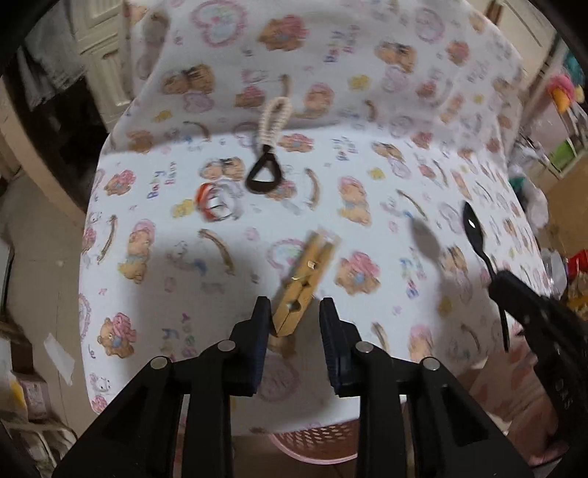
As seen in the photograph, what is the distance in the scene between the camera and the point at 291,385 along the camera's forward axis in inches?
4.34

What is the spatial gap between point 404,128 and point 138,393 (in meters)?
0.30

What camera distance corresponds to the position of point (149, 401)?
45 millimetres

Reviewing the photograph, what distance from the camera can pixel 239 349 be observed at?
77 mm

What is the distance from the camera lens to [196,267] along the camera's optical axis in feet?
0.44

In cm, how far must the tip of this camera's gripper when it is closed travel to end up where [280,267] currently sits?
2.5

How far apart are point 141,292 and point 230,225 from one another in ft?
0.25

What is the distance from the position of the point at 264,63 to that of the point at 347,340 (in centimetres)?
17.4

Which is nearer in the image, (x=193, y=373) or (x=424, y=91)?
(x=193, y=373)

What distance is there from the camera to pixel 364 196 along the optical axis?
0.18 m

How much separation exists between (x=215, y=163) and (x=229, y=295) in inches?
4.39

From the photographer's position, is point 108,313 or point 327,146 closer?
point 108,313

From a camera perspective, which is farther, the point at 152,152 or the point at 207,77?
the point at 152,152

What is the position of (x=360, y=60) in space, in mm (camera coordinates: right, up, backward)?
(54, 148, -130)

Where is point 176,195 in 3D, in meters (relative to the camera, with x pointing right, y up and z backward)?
(-0.090, 0.038, -0.155)

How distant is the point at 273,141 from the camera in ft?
0.52

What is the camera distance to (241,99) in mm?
144

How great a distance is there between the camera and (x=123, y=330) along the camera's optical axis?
4.21 inches

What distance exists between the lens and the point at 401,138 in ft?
0.74

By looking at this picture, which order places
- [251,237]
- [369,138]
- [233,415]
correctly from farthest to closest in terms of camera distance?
[369,138]
[251,237]
[233,415]

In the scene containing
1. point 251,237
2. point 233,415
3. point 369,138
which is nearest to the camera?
point 233,415

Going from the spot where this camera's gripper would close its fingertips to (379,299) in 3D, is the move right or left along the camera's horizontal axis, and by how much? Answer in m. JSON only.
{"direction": "right", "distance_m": 0.058}

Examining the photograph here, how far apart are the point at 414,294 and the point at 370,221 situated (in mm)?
65

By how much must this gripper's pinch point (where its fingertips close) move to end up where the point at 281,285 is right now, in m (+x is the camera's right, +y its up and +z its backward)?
(-0.007, 0.010, -0.006)

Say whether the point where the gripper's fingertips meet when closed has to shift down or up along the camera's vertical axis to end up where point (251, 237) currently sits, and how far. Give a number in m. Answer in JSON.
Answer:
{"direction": "up", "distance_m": 0.040}

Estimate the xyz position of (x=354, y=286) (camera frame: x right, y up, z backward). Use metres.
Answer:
(0.040, -0.027, -0.142)

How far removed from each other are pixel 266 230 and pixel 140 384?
0.393 feet
